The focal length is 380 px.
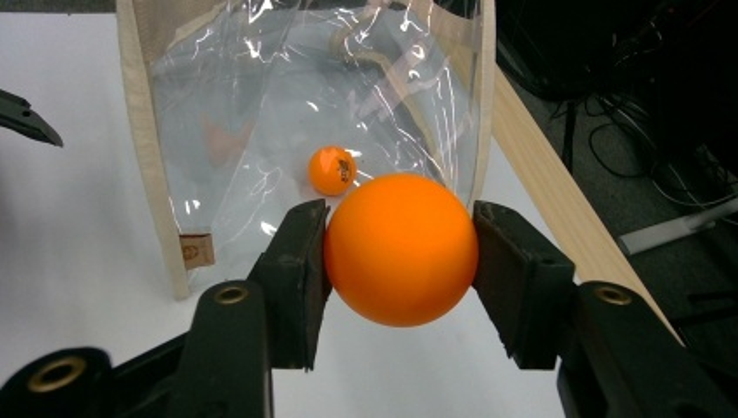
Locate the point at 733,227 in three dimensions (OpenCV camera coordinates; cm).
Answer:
(142.4, 7.3, 146.7)

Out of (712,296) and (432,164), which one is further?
(712,296)

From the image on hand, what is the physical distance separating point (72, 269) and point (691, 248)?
1769mm

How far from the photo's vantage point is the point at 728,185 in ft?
4.855

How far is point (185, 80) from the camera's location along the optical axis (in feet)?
1.114

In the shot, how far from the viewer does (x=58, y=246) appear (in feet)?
0.830

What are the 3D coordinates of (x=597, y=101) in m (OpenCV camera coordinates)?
(0.998, -0.463, 1.633)

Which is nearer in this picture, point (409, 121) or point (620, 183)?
point (409, 121)

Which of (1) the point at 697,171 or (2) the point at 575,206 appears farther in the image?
(1) the point at 697,171

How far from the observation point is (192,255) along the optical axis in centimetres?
23.3

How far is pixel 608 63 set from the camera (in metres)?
1.536

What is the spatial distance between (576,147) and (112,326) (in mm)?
1592

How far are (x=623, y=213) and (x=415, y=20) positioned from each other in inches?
51.98

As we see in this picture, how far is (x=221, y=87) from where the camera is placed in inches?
13.73

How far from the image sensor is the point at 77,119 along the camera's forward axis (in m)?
0.298

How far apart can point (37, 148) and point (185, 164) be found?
102 millimetres

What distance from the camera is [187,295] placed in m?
0.254

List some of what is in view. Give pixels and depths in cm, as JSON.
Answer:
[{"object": "small ball", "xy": [333, 171], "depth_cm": 30.2}]
